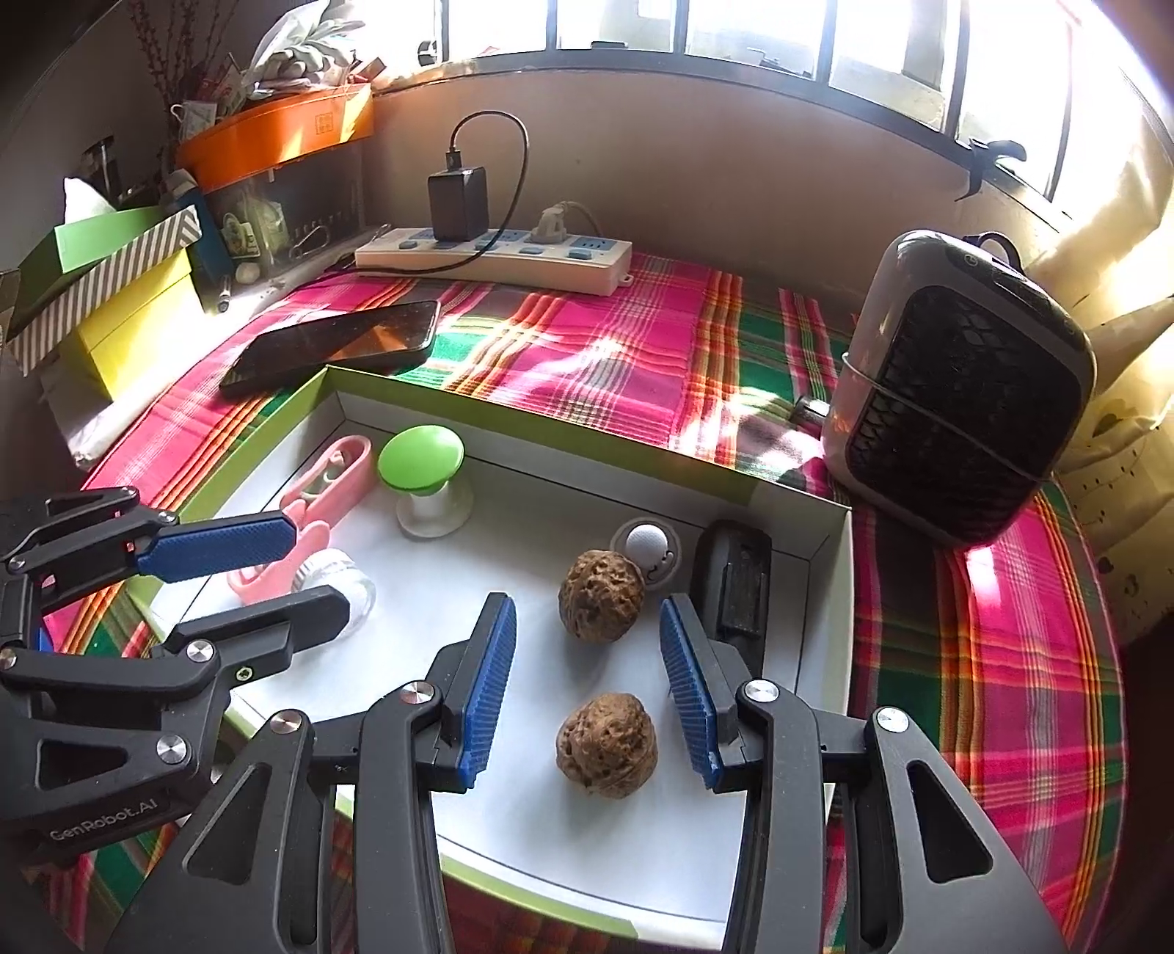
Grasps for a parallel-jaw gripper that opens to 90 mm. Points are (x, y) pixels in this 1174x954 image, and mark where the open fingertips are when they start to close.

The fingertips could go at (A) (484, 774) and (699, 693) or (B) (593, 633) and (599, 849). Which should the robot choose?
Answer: A

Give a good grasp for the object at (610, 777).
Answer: [[532, 710], [679, 793]]

